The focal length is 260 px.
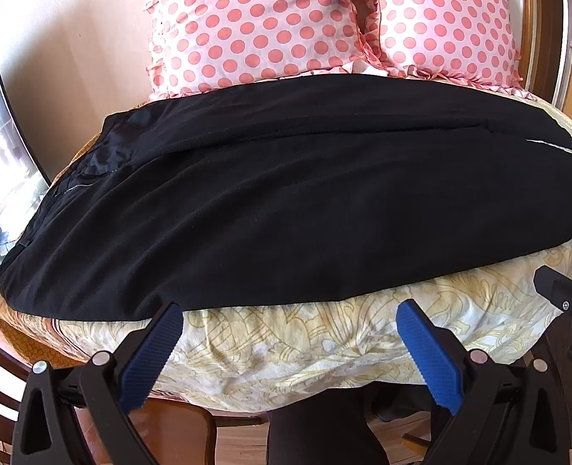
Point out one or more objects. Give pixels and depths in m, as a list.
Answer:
- yellow-patterned bed (313,339): 0.131 m

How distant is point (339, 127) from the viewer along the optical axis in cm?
25.3

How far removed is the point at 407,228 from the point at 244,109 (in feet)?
0.858

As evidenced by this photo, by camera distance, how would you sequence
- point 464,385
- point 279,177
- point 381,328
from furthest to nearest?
point 279,177, point 381,328, point 464,385

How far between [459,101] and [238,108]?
1.117ft

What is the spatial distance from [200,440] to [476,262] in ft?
1.519

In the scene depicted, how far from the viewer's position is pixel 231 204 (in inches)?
7.61

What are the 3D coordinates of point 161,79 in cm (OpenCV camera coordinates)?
(-29.3, -35.7, 47.4)

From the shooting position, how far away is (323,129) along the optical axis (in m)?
0.254

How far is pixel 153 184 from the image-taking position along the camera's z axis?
226 millimetres

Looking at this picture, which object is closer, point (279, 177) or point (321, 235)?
point (321, 235)

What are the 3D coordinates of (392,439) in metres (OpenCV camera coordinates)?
(0.342, 0.673, 0.582)

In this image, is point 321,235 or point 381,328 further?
point 321,235

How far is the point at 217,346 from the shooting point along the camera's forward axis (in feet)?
0.443

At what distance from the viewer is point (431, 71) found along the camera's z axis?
1.336ft

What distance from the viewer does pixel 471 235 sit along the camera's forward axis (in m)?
0.145

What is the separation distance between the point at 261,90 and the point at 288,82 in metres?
0.047

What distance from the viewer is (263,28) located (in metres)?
0.375
